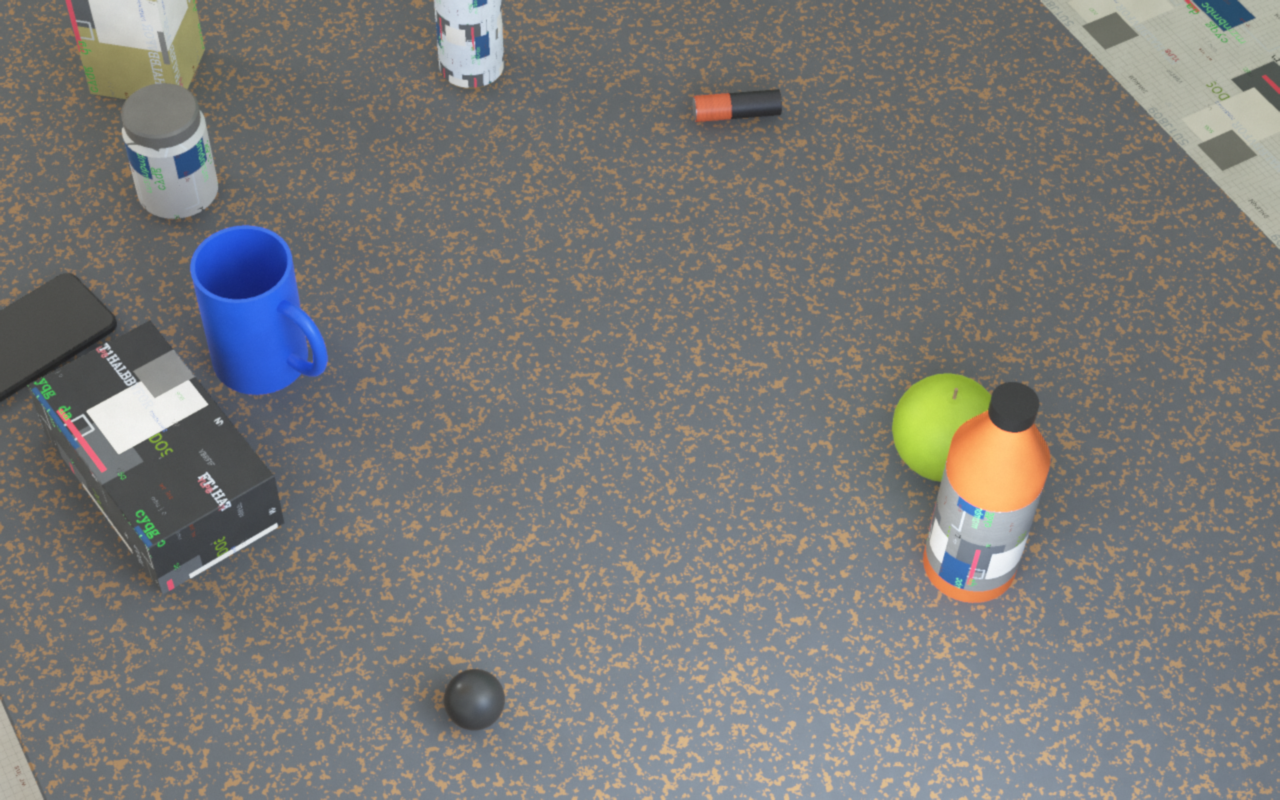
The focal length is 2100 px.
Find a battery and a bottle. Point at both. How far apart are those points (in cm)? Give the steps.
Battery: at (737, 105), depth ≈ 168.4 cm
Bottle: at (988, 498), depth ≈ 133.4 cm
Gap across the image ≈ 33.2 cm
Depth gap = 168.4 − 133.4 = 35.0 cm
Distance = √(gap across the image² + depth gap²) = √(33.2² + 35.0²) = 48.2 cm
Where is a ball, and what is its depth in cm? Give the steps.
Location: (474, 699)
Edges: (444, 700), (504, 700)
Size in the image = 504 − 444 = 60 px
True size ≈ 3.8 cm
Depth = focal length × true size ÷ size in the image = 2100 × 3.8 ÷ 60 = 133.0 cm
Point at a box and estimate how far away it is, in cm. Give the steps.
Location: (157, 455)
Edges: (86, 354), (232, 553)
Size in the image = √((232 − 86)² + (553 − 354)²) = 247 px
True size ≈ 17.7 cm
Depth = focal length × true size ÷ size in the image = 2100 × 17.7 ÷ 247 = 150.5 cm
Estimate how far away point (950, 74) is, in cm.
173.5
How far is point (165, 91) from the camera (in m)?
1.573
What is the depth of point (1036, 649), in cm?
141.5
